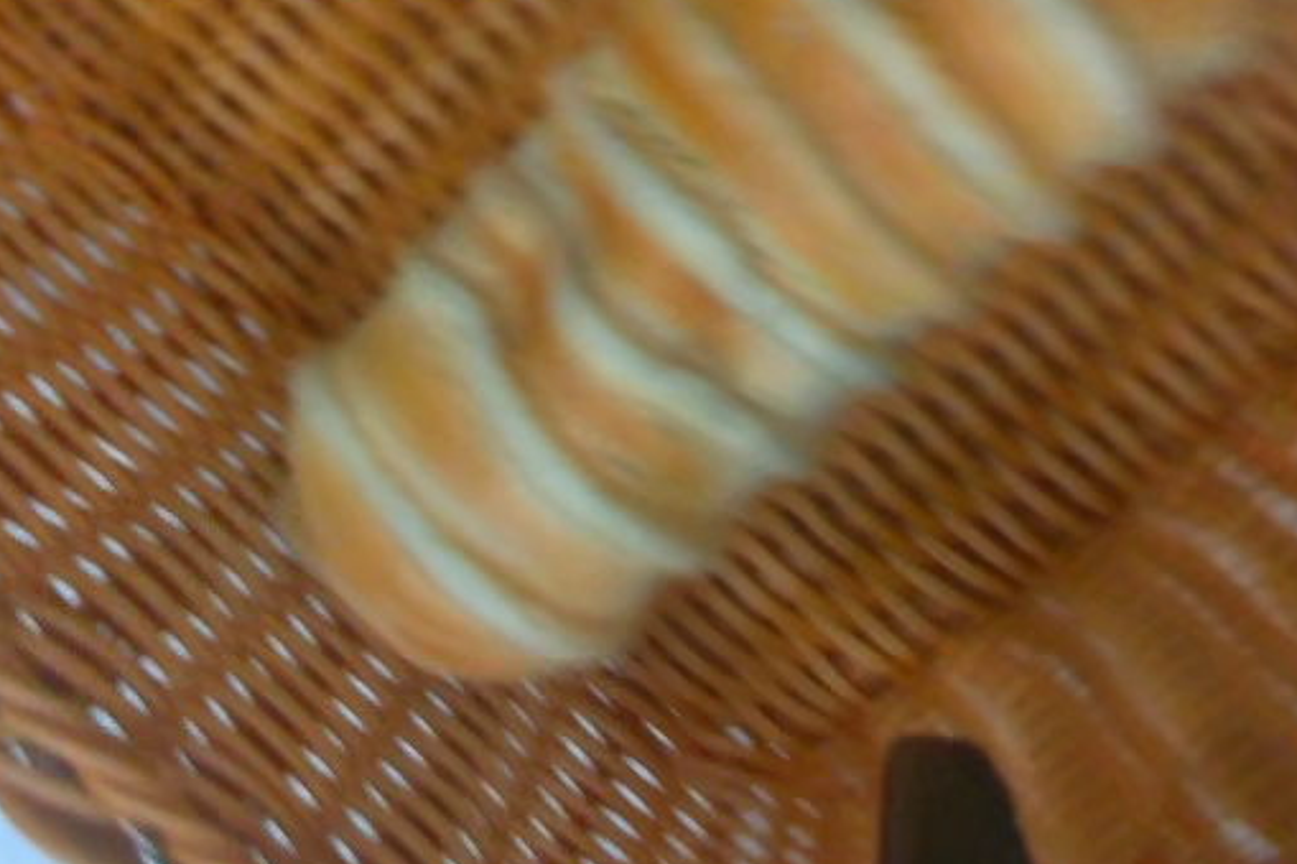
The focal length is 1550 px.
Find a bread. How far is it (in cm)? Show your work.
Pixel: (679, 347)
Opposite edges: (588, 45), (898, 355)
Size in the image = √((898 - 588)² + (355 - 45)²) = 438 px
Real size ≈ 6.0 cm
Distance = focal length × real size / size in the image = 1550 × 6.0 / 438 = 21.2 cm
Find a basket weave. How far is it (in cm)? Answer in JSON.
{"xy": [121, 480], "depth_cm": 21.3}
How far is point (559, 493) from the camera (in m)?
0.211
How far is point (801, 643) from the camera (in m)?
0.255
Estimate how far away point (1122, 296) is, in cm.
23.2
